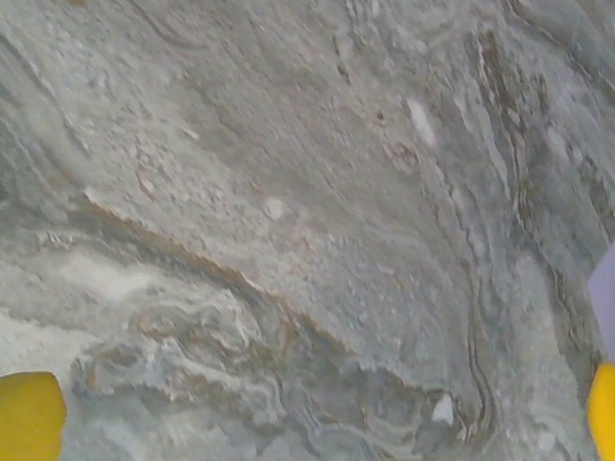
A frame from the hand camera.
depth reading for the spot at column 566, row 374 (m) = 0.42
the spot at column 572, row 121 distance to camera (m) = 0.41
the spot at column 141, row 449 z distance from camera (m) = 0.22
